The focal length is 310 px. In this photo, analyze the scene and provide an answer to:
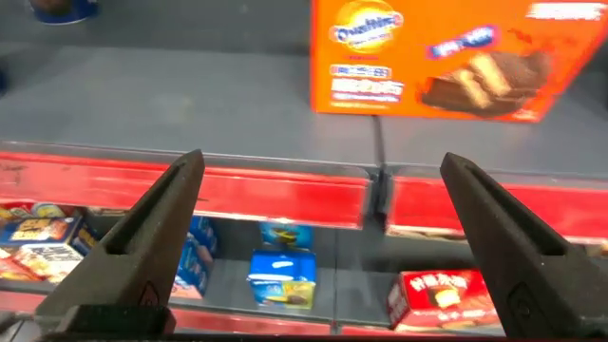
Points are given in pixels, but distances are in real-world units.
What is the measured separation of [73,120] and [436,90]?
0.30 meters

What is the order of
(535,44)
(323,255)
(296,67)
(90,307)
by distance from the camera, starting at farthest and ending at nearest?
(323,255), (296,67), (535,44), (90,307)

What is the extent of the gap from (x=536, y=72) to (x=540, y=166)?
0.07 meters

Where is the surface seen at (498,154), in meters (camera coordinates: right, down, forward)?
(0.155, -0.013, 0.244)

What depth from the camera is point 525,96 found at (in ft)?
0.80

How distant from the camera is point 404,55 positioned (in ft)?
0.75

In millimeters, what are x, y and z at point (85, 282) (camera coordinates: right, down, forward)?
(-47, 25, 67)

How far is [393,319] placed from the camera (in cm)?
55.9

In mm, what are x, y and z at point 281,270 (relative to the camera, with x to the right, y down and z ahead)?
(-33, 161, 499)

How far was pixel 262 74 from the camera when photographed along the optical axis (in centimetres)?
30.5

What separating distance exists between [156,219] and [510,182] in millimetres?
242

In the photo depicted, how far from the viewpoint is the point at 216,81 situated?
29.7 centimetres

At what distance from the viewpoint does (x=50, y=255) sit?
517 mm

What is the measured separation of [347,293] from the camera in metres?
0.61

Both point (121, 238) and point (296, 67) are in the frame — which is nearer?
point (121, 238)

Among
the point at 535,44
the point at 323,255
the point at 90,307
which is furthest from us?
the point at 323,255

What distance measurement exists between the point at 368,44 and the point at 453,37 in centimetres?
5.9

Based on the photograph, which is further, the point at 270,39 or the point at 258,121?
the point at 270,39

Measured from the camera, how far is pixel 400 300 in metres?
0.53

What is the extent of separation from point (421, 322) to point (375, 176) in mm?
407

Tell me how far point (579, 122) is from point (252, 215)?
292 millimetres

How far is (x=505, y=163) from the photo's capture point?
23.8cm
